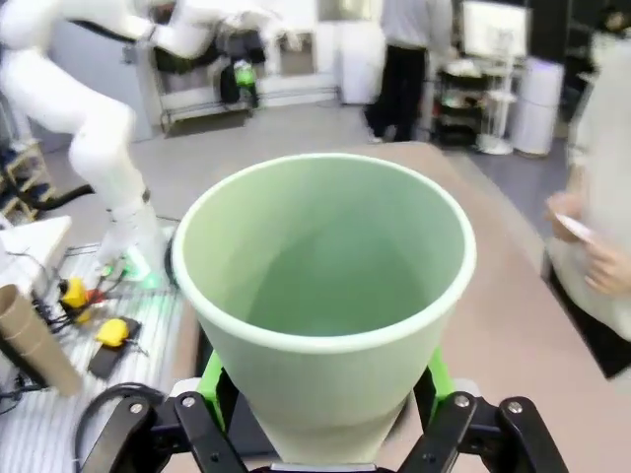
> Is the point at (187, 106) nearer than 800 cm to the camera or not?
yes
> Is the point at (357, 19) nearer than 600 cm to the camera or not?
yes
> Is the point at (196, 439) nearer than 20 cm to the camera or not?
yes
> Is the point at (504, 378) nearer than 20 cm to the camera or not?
no
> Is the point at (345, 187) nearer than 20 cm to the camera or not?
yes
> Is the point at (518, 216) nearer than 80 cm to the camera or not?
no
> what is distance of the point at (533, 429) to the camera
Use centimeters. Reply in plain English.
Somewhere near 7.7 cm.
